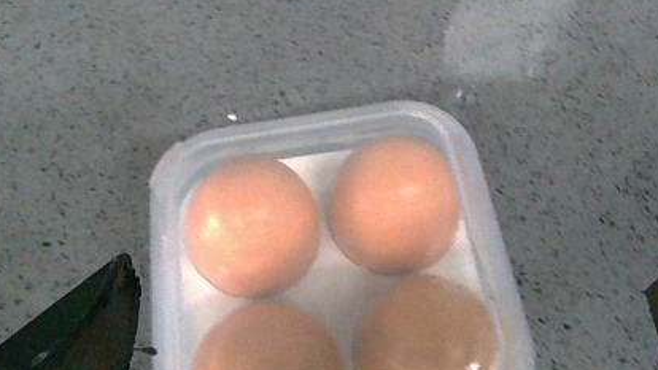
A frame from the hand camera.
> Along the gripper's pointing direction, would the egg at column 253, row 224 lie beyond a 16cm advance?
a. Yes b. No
b.
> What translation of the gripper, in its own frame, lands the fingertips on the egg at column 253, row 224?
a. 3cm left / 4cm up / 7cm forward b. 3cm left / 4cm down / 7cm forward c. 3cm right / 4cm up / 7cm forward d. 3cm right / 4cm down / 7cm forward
b.
